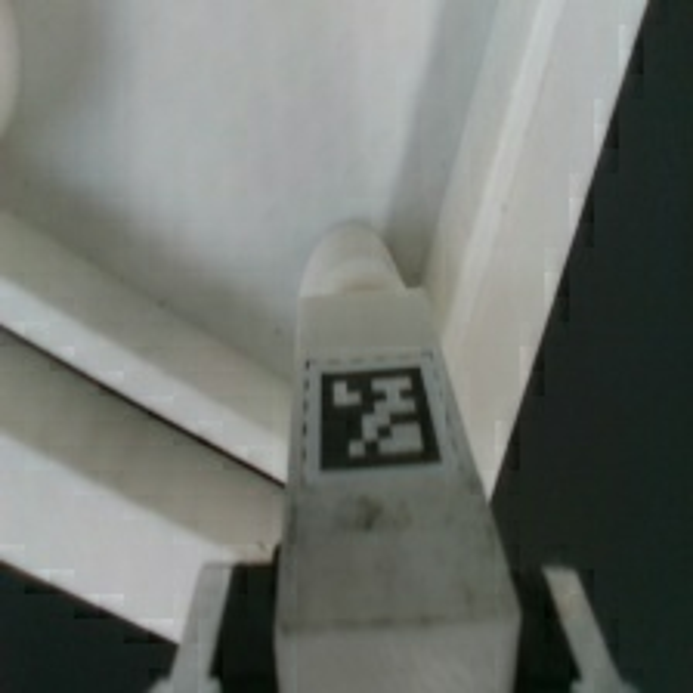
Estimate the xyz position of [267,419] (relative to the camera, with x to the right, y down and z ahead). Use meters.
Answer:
(-0.024, 0.012, 0.137)

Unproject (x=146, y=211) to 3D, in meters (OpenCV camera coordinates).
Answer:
(-0.060, -0.021, 0.143)

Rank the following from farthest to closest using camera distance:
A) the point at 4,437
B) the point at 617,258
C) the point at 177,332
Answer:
the point at 617,258
the point at 177,332
the point at 4,437

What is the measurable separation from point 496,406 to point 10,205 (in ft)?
0.464

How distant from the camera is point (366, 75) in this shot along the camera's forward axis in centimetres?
14.4

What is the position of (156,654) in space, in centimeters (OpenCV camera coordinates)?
(-6.8, 6.1, 17.1)

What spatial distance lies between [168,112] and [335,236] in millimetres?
51

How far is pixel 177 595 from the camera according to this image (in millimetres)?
135

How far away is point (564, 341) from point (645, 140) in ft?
0.145

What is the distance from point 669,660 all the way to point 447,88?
0.549 feet

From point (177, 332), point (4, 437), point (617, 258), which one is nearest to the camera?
point (4, 437)

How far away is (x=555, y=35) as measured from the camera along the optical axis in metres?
0.123

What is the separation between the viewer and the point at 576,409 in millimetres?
176

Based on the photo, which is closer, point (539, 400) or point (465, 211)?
point (465, 211)

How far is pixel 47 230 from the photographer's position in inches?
5.53

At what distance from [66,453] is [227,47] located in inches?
2.95

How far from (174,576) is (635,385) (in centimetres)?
15.9

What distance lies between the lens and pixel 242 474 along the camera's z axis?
0.495ft

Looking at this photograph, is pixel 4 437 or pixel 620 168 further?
pixel 620 168

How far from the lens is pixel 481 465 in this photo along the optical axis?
0.144m

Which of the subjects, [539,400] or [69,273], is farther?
[539,400]

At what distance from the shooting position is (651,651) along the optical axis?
0.661ft

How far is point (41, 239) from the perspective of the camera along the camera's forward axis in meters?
0.139
